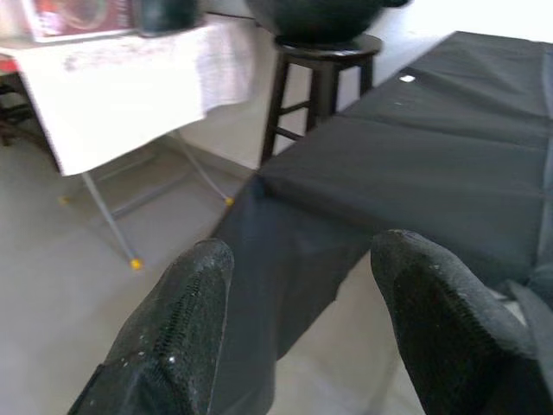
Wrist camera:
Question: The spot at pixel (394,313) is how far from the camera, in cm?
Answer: Somewhere near 8.8 centimeters.

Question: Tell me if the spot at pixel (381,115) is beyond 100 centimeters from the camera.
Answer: no

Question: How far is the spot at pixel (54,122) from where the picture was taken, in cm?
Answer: Somewhere near 65.9 centimeters.

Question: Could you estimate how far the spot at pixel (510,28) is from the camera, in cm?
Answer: Close to 82.8 centimeters.

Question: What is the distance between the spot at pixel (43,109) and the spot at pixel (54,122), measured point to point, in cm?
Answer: ~2.9 centimeters

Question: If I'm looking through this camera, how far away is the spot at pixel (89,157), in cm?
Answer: I'd estimate 74.0 centimeters.

